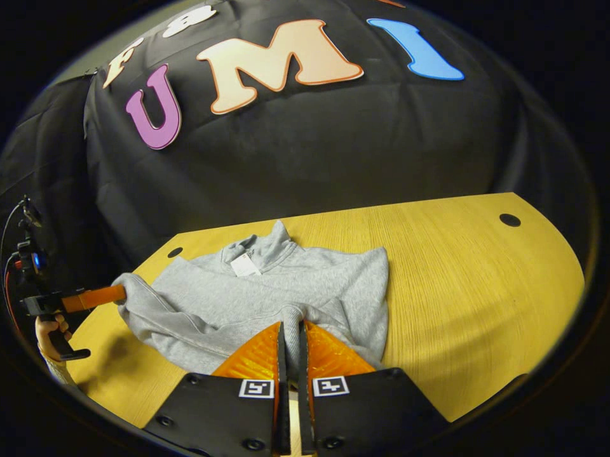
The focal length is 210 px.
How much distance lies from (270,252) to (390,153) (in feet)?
1.177

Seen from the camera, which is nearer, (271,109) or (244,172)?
(271,109)

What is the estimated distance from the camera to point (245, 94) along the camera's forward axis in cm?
36.7

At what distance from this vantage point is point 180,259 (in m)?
0.398

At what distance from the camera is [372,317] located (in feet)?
0.611

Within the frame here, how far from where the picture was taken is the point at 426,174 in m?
0.419

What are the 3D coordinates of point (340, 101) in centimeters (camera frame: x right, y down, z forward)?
(8.4, -31.5, 36.0)

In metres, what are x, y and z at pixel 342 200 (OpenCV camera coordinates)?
(0.095, -0.078, 0.498)

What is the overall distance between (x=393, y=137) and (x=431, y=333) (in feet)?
1.407

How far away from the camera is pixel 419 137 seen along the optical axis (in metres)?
0.371

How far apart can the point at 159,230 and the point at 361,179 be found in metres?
0.765

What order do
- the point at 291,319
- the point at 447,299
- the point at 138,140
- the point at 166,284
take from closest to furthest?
the point at 291,319 → the point at 447,299 → the point at 166,284 → the point at 138,140

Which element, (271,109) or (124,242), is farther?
(124,242)

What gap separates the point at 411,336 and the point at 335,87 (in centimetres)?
51.3

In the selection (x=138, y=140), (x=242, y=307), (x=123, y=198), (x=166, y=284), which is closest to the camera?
(x=242, y=307)

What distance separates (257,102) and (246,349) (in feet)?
1.670

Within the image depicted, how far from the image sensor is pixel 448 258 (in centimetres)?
26.5

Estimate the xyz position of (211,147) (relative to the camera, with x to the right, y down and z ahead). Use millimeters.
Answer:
(-242, -246, 459)

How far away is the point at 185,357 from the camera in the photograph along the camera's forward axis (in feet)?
0.404

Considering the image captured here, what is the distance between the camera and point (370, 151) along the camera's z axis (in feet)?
1.361

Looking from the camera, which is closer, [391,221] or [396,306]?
[396,306]

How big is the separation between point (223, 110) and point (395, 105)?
15.97 inches

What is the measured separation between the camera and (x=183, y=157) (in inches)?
19.11
